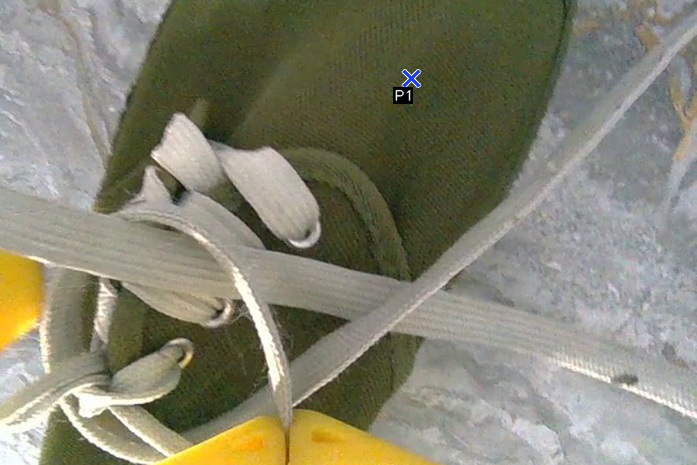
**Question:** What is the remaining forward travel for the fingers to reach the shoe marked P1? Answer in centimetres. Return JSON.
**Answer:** {"result_cm": 4.5}

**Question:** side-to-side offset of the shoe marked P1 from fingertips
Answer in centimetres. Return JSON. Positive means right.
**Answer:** {"right_cm": 2.7}

